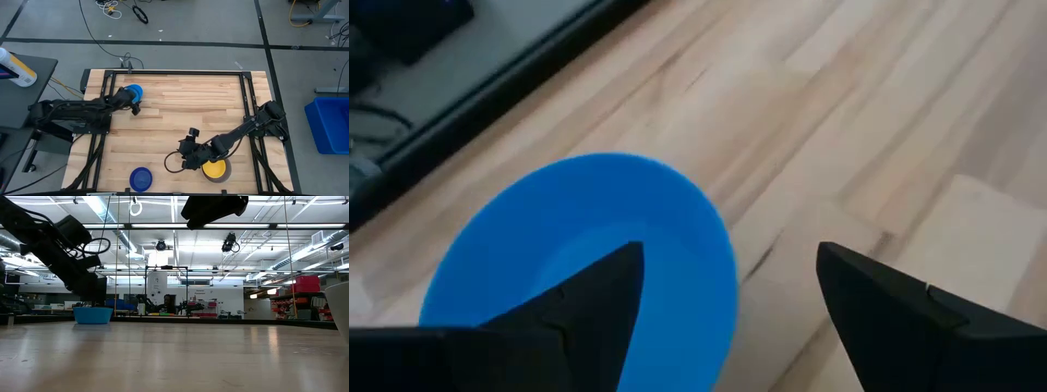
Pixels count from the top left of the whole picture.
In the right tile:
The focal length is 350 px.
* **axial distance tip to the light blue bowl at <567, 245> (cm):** 5.8
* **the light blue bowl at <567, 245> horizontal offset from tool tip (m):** 0.076 left
